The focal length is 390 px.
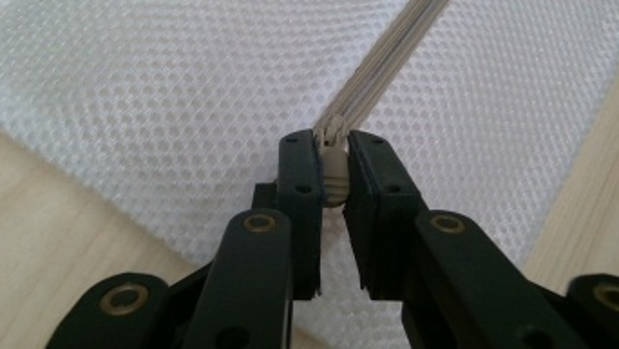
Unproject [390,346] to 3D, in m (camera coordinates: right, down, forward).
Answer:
(0.026, 0.056, 0.130)

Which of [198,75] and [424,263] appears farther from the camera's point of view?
[198,75]

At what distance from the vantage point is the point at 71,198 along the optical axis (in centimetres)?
12.2

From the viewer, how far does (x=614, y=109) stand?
0.16 meters

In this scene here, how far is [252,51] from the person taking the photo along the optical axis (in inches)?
5.46

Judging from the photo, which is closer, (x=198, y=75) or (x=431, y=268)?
(x=431, y=268)

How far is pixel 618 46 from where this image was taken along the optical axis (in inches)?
6.67

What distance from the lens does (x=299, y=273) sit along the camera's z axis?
3.13 inches

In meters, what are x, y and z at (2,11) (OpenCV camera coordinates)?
(-0.103, -0.055, 0.128)

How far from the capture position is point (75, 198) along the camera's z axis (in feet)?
0.40

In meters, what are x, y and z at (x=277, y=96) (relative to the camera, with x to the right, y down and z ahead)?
(-0.011, -0.027, 0.137)

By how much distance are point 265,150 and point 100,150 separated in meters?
0.05

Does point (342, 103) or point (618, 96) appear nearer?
point (342, 103)

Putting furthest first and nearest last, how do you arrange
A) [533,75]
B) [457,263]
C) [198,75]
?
[533,75] → [198,75] → [457,263]

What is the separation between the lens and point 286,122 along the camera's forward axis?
13.2 cm

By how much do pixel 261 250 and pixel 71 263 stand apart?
0.09m

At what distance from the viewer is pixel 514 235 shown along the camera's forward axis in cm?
14.4

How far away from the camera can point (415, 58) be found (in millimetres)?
149

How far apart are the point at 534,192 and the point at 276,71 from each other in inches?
4.21

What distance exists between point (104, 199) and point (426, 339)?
10.3 cm

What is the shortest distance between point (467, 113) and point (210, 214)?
0.334ft

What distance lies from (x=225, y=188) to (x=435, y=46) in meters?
0.10

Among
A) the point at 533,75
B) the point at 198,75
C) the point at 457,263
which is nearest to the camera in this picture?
the point at 457,263
